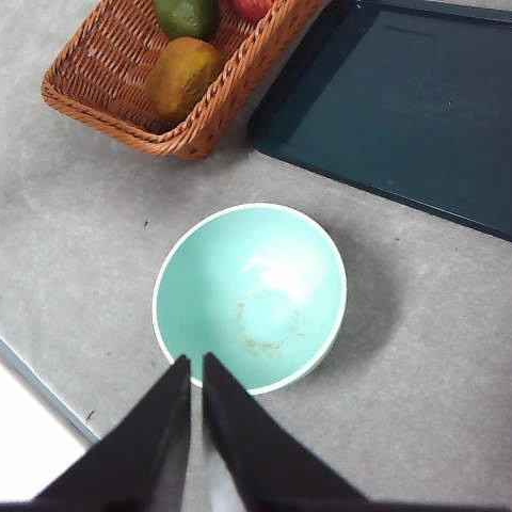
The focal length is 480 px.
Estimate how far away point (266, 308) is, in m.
0.33
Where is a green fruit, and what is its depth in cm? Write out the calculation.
Location: (186, 16)
Edge pixels: (158, 20), (219, 20)
Span in pixels = 219 - 158 = 61 px
True span ≈ 5.5 cm
Distance = focal length · true span / span in pixels = 480 · 5.5 / 61 = 43.3 cm
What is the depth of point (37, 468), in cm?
35.4
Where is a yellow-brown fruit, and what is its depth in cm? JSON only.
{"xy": [182, 76], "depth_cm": 38.5}
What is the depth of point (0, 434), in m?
0.38
